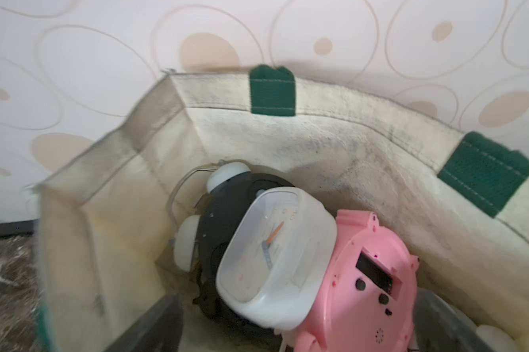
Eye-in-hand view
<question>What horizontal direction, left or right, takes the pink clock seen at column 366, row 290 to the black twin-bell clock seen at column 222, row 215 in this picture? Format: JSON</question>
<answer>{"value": "left"}</answer>
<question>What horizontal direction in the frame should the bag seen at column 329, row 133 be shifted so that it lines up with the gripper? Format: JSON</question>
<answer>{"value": "left"}</answer>
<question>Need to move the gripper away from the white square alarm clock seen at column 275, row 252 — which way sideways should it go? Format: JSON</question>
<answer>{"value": "right"}</answer>
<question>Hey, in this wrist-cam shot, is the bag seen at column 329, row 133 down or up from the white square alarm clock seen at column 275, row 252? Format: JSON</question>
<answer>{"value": "up"}</answer>
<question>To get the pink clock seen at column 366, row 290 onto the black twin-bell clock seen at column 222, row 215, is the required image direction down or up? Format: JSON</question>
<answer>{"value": "up"}</answer>
